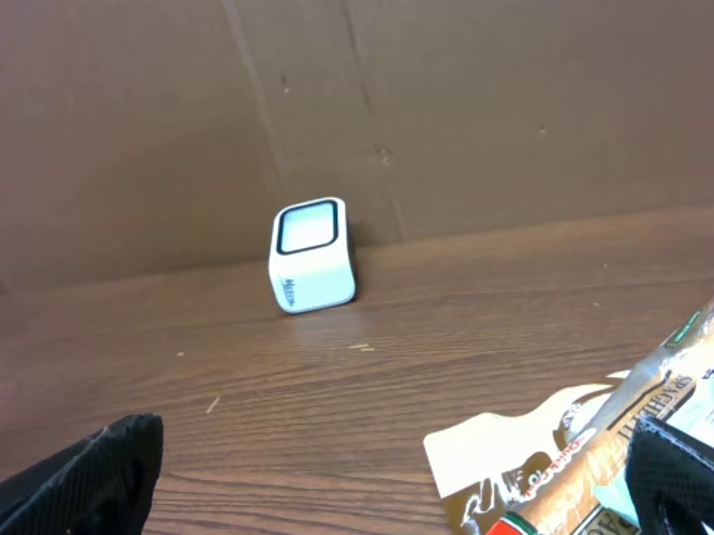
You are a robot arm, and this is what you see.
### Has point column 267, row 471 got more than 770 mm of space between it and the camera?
no

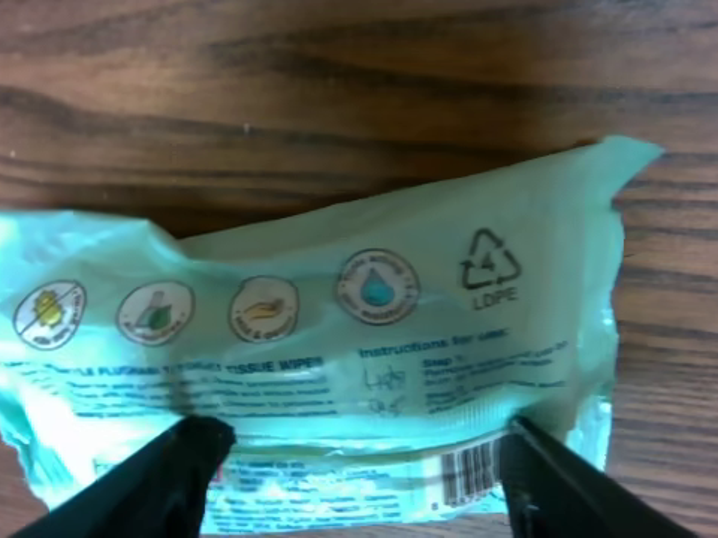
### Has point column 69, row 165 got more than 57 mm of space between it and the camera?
yes

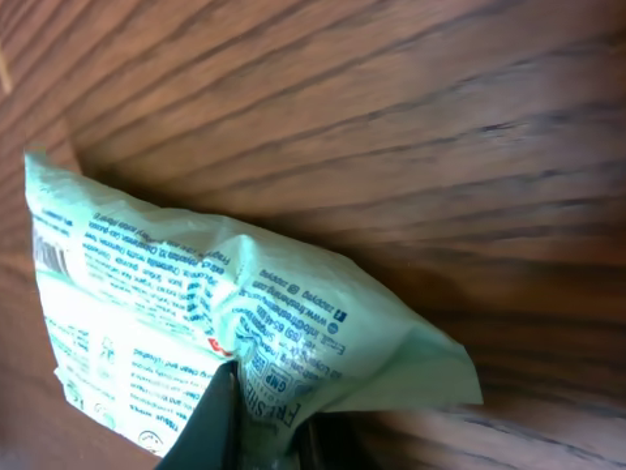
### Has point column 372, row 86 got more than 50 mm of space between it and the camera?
yes

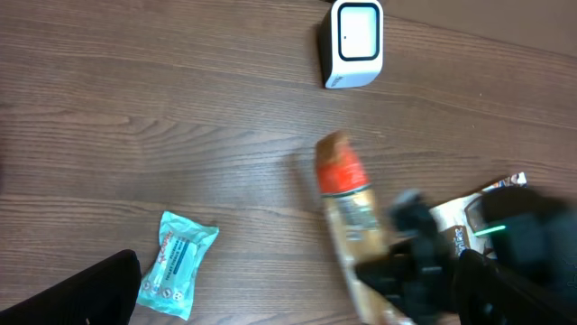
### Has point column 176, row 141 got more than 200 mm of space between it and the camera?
yes

